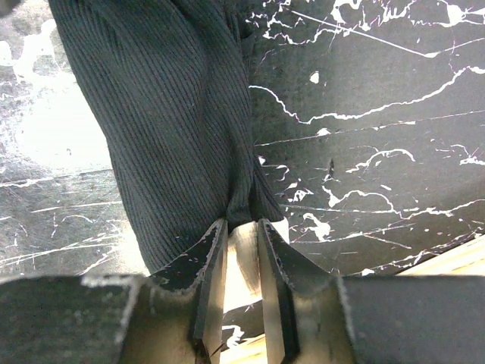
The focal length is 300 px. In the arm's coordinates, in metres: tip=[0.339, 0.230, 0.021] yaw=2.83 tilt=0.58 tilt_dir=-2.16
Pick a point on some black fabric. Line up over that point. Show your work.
Black fabric: pixel (159, 68)
Where the gripper would land: (241, 223)
Error right in the image ~ -0.032 m
Error up in the image ~ 0.072 m
Image right, in the arm's axes = (cos(yaw), sin(yaw)) = (cos(2.83), sin(2.83)) = (-0.952, 0.307)
Image up, in the arm's axes = (-sin(yaw), cos(yaw)) = (-0.307, -0.952)
Move = error right * image right + error up * image up = -0.032 * (-0.952, 0.307) + 0.072 * (-0.307, -0.952) = (0.008, -0.078) m
Goal = tip + move = (0.339, 0.230) + (0.008, -0.078) = (0.347, 0.152) m
Distance to move = sqrt(0.008**2 + (-0.078)**2) = 0.078 m
Lined up already (within 0.02 m)? 0.078 >= 0.02, so no
